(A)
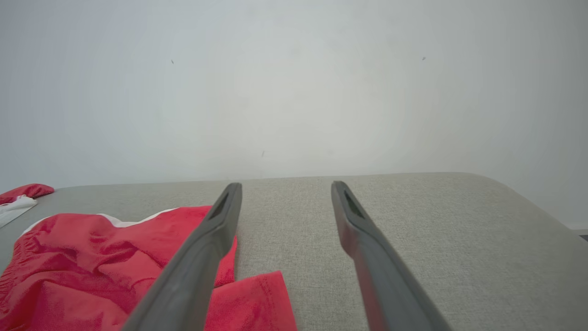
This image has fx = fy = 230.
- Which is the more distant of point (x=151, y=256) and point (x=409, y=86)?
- point (x=409, y=86)
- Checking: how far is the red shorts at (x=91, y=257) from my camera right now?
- 22.9 centimetres
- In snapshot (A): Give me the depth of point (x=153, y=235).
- 25.9 centimetres
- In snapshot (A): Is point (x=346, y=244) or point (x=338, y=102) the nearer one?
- point (x=346, y=244)
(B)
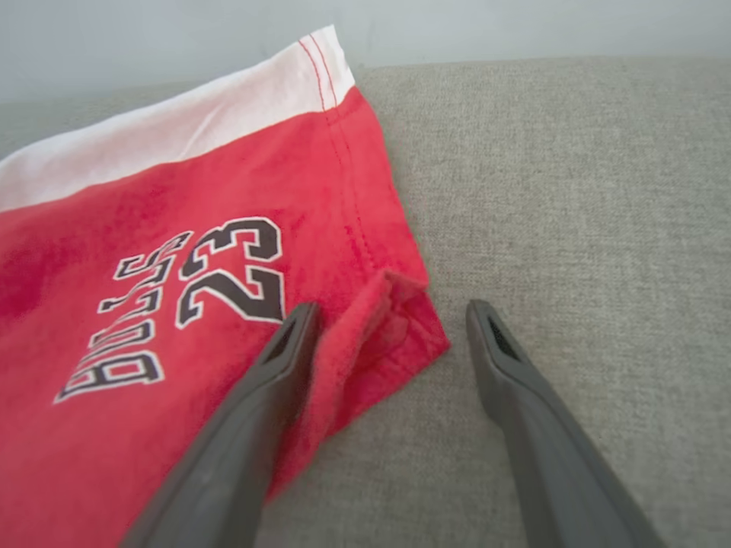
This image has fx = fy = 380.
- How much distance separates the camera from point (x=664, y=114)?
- 11.5 centimetres
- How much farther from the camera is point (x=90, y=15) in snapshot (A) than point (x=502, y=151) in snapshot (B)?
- 38.1 centimetres
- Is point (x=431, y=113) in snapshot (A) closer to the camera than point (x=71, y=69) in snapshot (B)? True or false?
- false
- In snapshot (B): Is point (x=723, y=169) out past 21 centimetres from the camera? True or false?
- false
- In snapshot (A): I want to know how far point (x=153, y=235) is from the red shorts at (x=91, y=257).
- 6.1 centimetres
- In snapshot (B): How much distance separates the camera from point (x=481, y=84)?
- 14.3 centimetres
